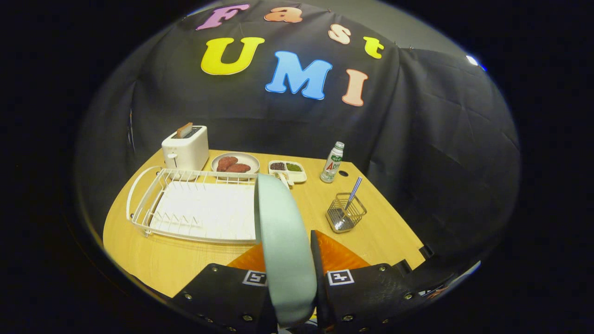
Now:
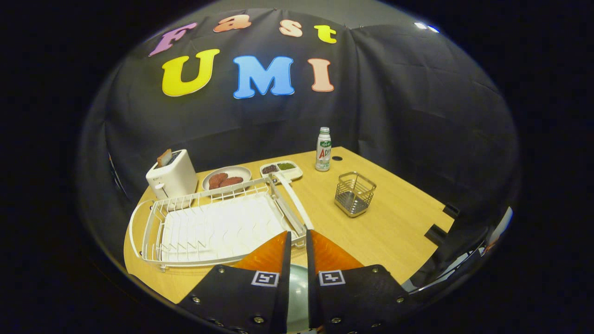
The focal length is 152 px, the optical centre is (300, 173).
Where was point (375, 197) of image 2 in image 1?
[363, 221]
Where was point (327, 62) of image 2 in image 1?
[365, 76]
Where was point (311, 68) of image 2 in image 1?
[347, 78]
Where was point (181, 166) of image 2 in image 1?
[197, 142]
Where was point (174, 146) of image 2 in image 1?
[195, 120]
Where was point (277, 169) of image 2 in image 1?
[285, 168]
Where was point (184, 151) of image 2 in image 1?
[204, 128]
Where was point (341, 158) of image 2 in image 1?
[347, 175]
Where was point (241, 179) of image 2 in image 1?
[249, 168]
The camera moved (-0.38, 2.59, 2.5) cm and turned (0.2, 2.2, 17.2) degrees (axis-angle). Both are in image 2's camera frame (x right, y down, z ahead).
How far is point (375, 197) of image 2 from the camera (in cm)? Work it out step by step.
In image 1: (363, 221)
Lens distortion: too large to triangulate
Depth: about 46.0 cm
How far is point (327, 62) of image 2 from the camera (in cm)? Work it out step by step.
In image 1: (365, 76)
Lens distortion: too large to triangulate
Depth: about 73.8 cm
